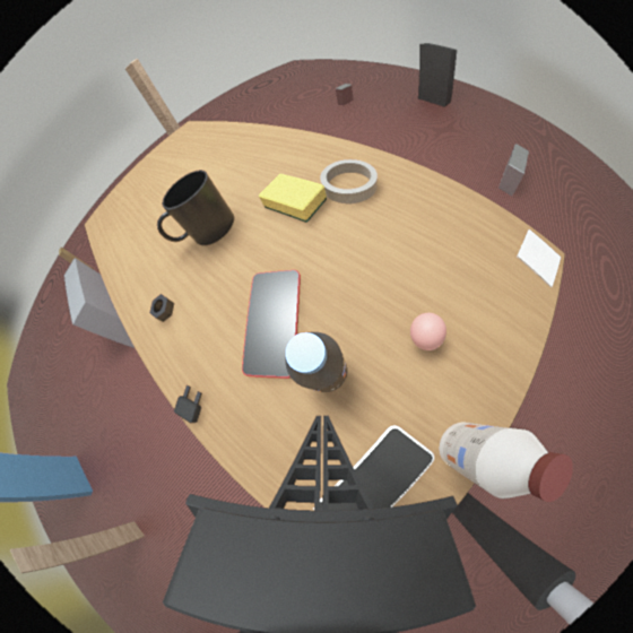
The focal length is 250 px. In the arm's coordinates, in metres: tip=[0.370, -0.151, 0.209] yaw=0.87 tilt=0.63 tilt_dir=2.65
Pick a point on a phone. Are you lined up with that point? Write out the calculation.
Phone: pixel (389, 469)
Going straight down, the gripper lands at: (340, 410)
Gap right in the image: about 0.057 m
Gap up in the image: about -0.071 m
Image right, in the arm's axes = (cos(yaw), sin(yaw)) = (cos(0.87), sin(0.87)) = (0.645, 0.764)
Image up, in the arm's axes = (-sin(yaw), cos(yaw)) = (-0.764, 0.645)
Move = gap right * image right + gap up * image up = 0.057 * (0.645, 0.764) + (-0.071) * (-0.764, 0.645) = (0.091, -0.002) m
New position = tip + move = (0.370, -0.151) + (0.091, -0.002) = (0.461, -0.153) m
Length of the move = sqrt(0.091^2 + (-0.002)^2) = 0.091 m
Lined up (within 0.02 m)? 0.091 >= 0.02, so no
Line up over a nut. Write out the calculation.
Nut: pixel (166, 309)
Going straight down, the gripper lands at: (340, 410)
Gap right in the image: about -0.270 m
Gap up in the image: about 0.136 m
Image right, in the arm's axes = (cos(yaw), sin(yaw)) = (cos(0.87), sin(0.87)) = (0.645, 0.764)
Image up, in the arm's axes = (-sin(yaw), cos(yaw)) = (-0.764, 0.645)
Move = gap right * image right + gap up * image up = -0.270 * (0.645, 0.764) + 0.136 * (-0.764, 0.645) = (-0.278, -0.119) m
New position = tip + move = (0.370, -0.151) + (-0.278, -0.119) = (0.092, -0.270) m
Length of the move = sqrt((-0.278)^2 + (-0.119)^2) = 0.302 m
Lined up already (within 0.02 m)? 0.302 >= 0.02, so no
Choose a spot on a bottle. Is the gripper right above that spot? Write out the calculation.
Bottle: pixel (311, 357)
Going straight down, the gripper lands at: (340, 410)
Gap right in the image: about -0.012 m
Gap up in the image: about 0.044 m
Image right, in the arm's axes = (cos(yaw), sin(yaw)) = (cos(0.87), sin(0.87)) = (0.645, 0.764)
Image up, in the arm's axes = (-sin(yaw), cos(yaw)) = (-0.764, 0.645)
Move = gap right * image right + gap up * image up = -0.012 * (0.645, 0.764) + 0.044 * (-0.764, 0.645) = (-0.041, 0.019) m
New position = tip + move = (0.370, -0.151) + (-0.041, 0.019) = (0.329, -0.132) m
Length of the move = sqrt((-0.041)^2 + 0.019^2) = 0.045 m
Lined up (within 0.02 m)? 0.045 >= 0.02, so no
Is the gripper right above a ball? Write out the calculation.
Ball: pixel (427, 331)
Going straight down, the gripper lands at: (340, 410)
Gap right in the image: about 0.098 m
Gap up in the image: about 0.079 m
Image right, in the arm's axes = (cos(yaw), sin(yaw)) = (cos(0.87), sin(0.87)) = (0.645, 0.764)
Image up, in the arm's axes = (-sin(yaw), cos(yaw)) = (-0.764, 0.645)
Move = gap right * image right + gap up * image up = 0.098 * (0.645, 0.764) + 0.079 * (-0.764, 0.645) = (0.003, 0.126) m
New position = tip + move = (0.370, -0.151) + (0.003, 0.126) = (0.373, -0.025) m
Length of the move = sqrt(0.003^2 + 0.126^2) = 0.126 m
Lined up (within 0.02 m)? 0.126 >= 0.02, so no
